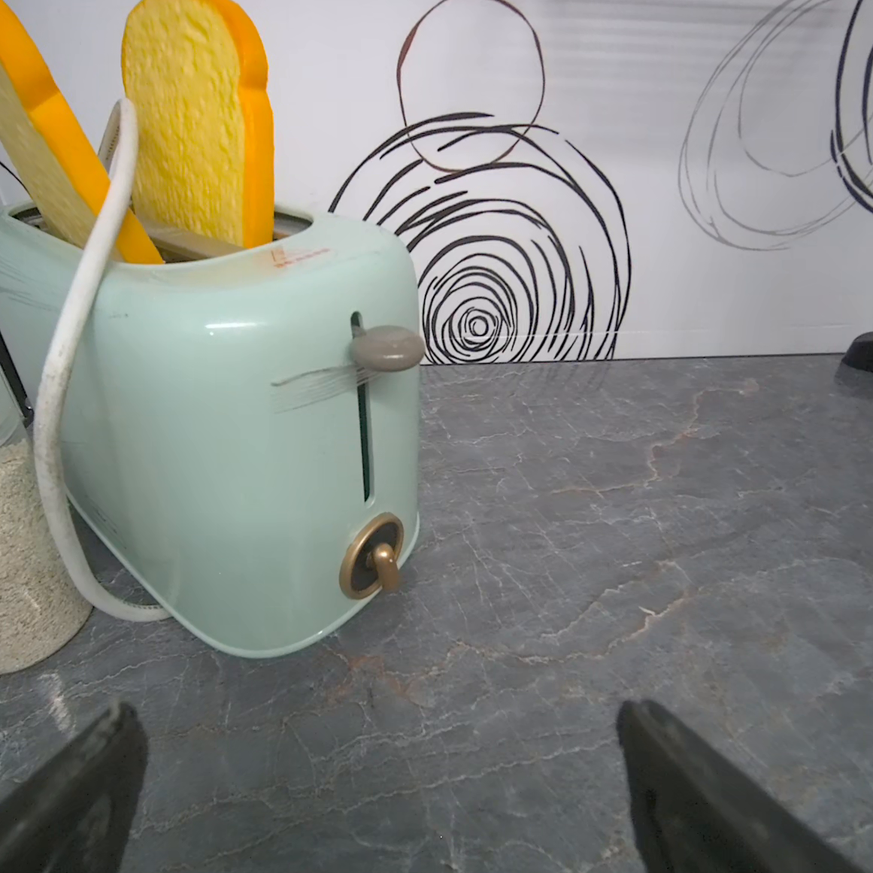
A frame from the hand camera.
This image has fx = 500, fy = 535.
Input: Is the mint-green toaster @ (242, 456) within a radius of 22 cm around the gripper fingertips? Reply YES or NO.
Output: YES
